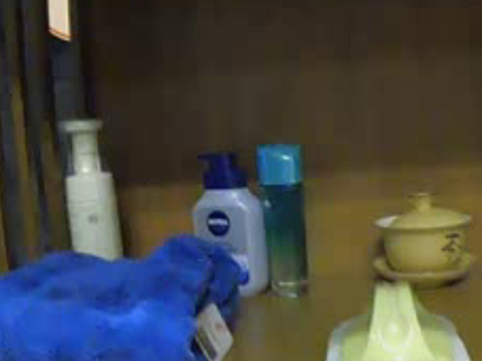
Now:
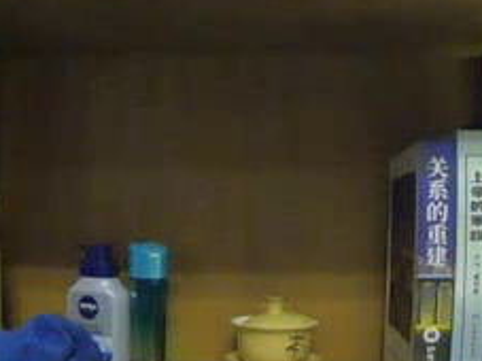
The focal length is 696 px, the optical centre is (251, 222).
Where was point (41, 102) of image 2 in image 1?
[137, 14]
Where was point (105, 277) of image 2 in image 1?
[233, 188]
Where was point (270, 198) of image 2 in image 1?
[404, 91]
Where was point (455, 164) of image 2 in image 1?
out of view
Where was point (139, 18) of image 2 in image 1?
out of view
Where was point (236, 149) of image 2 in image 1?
[359, 42]
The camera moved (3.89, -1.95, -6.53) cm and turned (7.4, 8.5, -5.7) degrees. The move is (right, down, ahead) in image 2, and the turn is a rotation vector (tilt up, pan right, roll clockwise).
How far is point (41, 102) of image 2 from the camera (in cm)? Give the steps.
Same point in image 1: (137, 14)
Lens distortion: too large to triangulate
Depth ≈ 79.2 cm
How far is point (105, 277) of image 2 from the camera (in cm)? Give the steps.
Same point in image 1: (233, 188)
Lens distortion: too large to triangulate
Depth ≈ 69.4 cm
